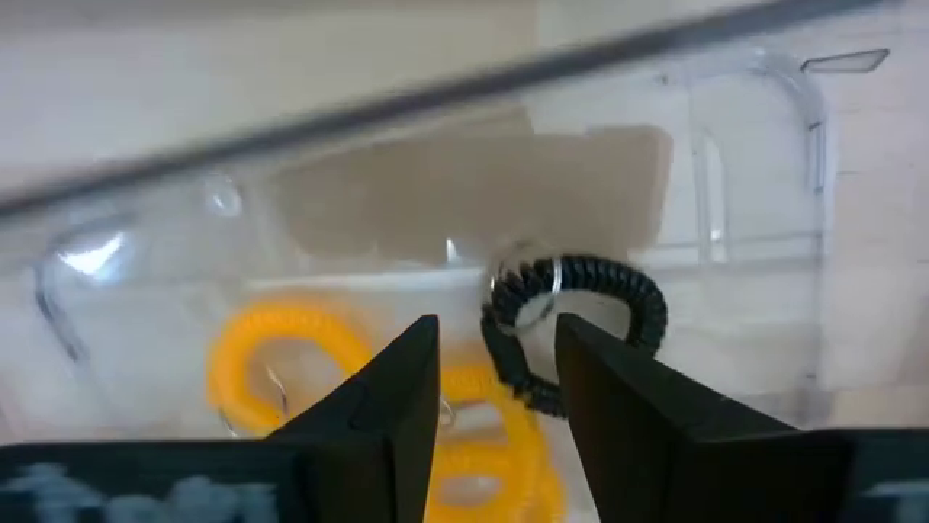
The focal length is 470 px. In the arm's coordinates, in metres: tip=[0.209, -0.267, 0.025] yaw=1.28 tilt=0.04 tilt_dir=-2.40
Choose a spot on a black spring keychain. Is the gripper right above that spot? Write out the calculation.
Black spring keychain: pixel (598, 275)
Spot straight below the gripper: (502, 288)
Error right in the picture: about 0.027 m
Error up in the picture: about 0.005 m
Picture right, in the arm's axes = (cos(yaw), sin(yaw)) = (cos(1.28), sin(1.28)) = (0.287, 0.958)
Picture up, in the arm's axes = (-sin(yaw), cos(yaw)) = (-0.958, 0.287)
Move = error right * picture right + error up * picture up = 0.027 * (0.287, 0.958) + 0.005 * (-0.958, 0.287) = (0.003, 0.027) m
Target = tip + move = (0.209, -0.267) + (0.003, 0.027) = (0.212, -0.240) m
Length of the move = sqrt(0.003^2 + 0.027^2) = 0.027 m
Lined up (within 0.02 m)? 0.027 >= 0.02, so no
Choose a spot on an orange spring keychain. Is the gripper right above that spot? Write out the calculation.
Orange spring keychain: pixel (511, 462)
Spot straight below the gripper: (502, 288)
Error right in the picture: about 0.004 m
Error up in the picture: about -0.063 m
Picture right, in the arm's axes = (cos(yaw), sin(yaw)) = (cos(1.28), sin(1.28)) = (0.287, 0.958)
Picture up, in the arm's axes = (-sin(yaw), cos(yaw)) = (-0.958, 0.287)
Move = error right * picture right + error up * picture up = 0.004 * (0.287, 0.958) + (-0.063) * (-0.958, 0.287) = (0.062, -0.014) m
Target = tip + move = (0.209, -0.267) + (0.062, -0.014) = (0.271, -0.281) m
Length of the move = sqrt(0.062^2 + (-0.014)^2) = 0.064 m
Lined up (within 0.02 m)? 0.064 >= 0.02, so no
